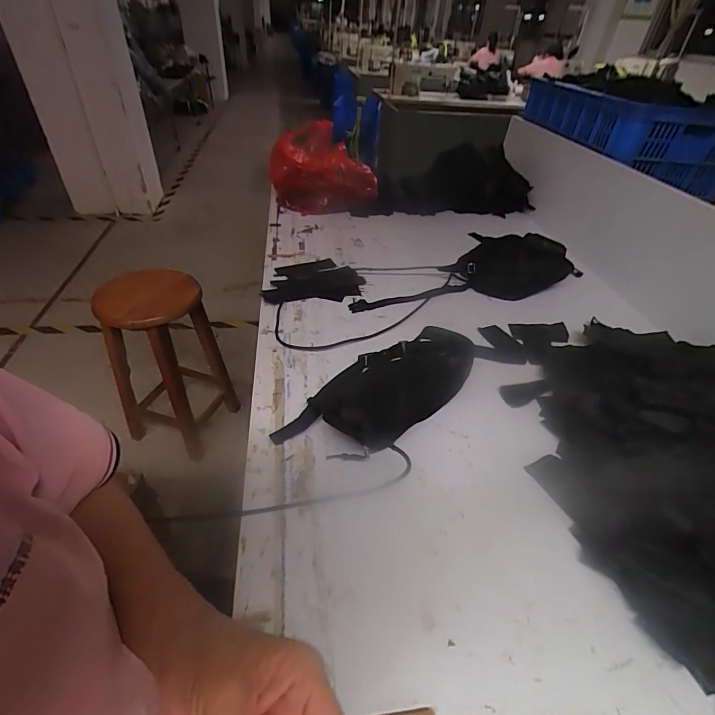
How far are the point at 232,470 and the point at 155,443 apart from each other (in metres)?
0.33

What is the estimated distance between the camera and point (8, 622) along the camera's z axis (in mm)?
187

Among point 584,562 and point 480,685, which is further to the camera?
point 584,562

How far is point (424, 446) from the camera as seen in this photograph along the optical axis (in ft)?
1.91

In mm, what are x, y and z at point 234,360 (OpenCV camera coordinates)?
(-660, 18, 2107)

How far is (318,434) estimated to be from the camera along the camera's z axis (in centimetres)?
59.0

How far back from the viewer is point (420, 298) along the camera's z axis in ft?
2.97

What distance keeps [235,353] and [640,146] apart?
1.84 meters

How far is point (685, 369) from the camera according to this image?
2.167 ft

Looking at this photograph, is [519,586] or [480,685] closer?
[480,685]

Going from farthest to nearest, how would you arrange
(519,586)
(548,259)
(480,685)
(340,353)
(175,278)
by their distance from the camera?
(175,278) → (548,259) → (340,353) → (519,586) → (480,685)

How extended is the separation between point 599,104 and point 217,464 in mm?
1692

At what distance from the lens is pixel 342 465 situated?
559mm

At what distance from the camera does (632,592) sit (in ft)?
1.44

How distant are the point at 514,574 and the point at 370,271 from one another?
0.71 meters

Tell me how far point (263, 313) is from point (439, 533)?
0.55 m

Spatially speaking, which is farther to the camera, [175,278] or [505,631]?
[175,278]

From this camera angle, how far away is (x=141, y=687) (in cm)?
24.6

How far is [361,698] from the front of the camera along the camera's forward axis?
1.206 ft

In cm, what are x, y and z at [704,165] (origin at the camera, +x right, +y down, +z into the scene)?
(94.4, -52.4, 107.4)

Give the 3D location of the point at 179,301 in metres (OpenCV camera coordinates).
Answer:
(-0.505, -0.158, 1.119)

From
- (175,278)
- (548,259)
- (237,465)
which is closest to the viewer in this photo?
(548,259)
